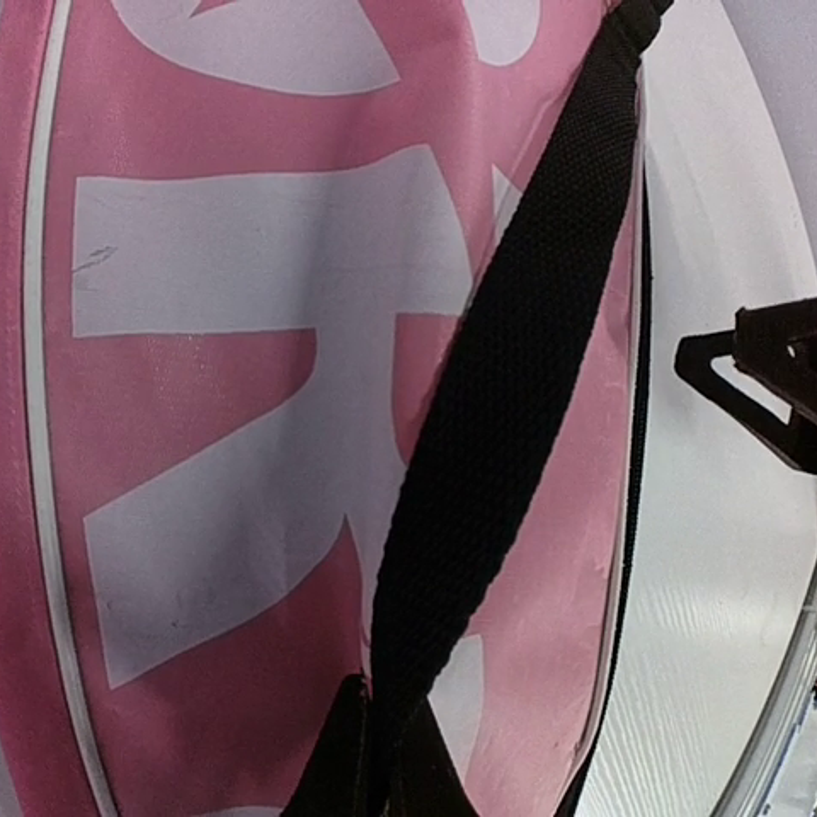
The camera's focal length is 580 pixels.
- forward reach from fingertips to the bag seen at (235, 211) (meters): 0.061
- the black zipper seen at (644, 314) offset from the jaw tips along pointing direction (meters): 0.149
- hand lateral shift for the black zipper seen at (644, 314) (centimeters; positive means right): 10.7
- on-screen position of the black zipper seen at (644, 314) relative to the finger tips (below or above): above
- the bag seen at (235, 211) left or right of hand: left
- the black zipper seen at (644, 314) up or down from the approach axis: up
